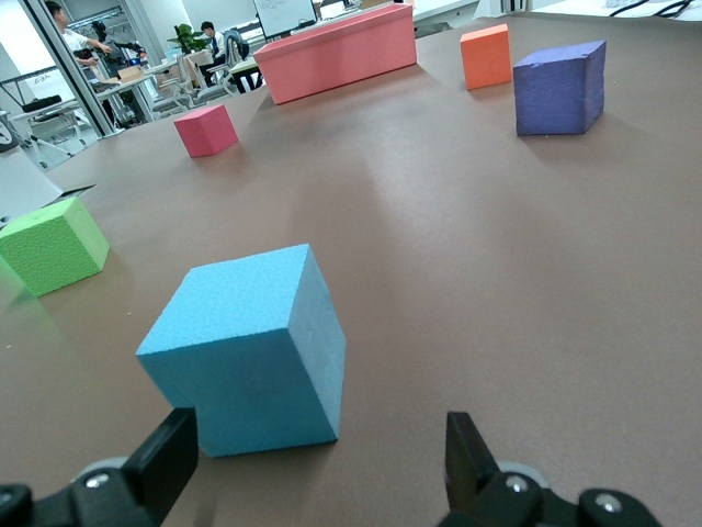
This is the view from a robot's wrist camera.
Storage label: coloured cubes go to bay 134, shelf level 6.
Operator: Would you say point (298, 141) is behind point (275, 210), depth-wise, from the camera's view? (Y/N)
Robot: Y
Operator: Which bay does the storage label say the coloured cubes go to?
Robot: The coloured cubes go to bay 134.
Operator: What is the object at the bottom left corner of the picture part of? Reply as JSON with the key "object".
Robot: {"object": "gripper"}
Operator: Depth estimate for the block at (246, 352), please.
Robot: 5.9 inches
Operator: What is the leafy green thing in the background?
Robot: It is a plant.
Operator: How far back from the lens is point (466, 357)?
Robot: 7.7 inches
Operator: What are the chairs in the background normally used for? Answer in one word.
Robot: Sitting
